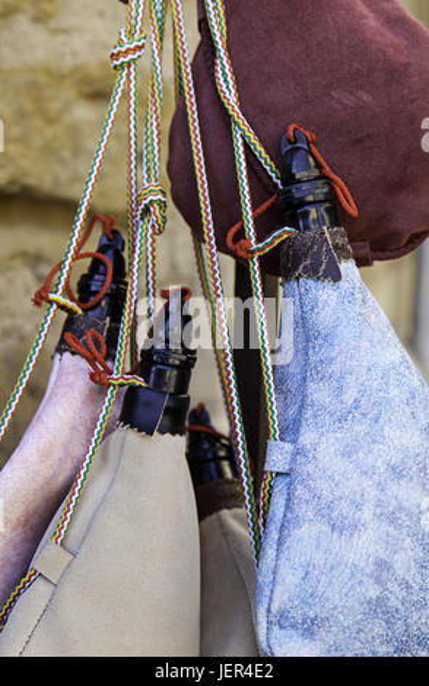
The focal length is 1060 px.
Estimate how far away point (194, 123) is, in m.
0.617
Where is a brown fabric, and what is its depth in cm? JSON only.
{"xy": [315, 254], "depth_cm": 56.8}
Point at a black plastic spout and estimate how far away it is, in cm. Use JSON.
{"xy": [164, 374], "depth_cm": 58.5}
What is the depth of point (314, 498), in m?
0.543
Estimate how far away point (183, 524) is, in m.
0.573
